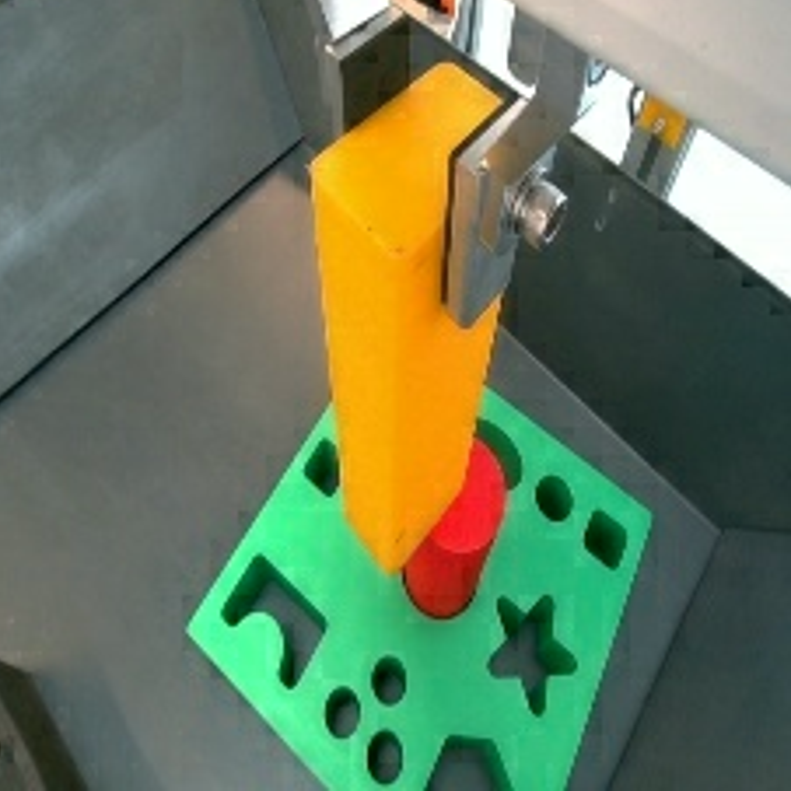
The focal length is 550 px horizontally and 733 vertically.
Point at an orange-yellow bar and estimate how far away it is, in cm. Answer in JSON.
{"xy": [407, 383], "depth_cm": 16.3}
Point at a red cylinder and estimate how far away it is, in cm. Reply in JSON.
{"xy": [446, 572], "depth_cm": 29.0}
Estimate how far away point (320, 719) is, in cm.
32.8
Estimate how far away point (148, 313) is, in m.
0.509
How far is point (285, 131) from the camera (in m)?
0.595
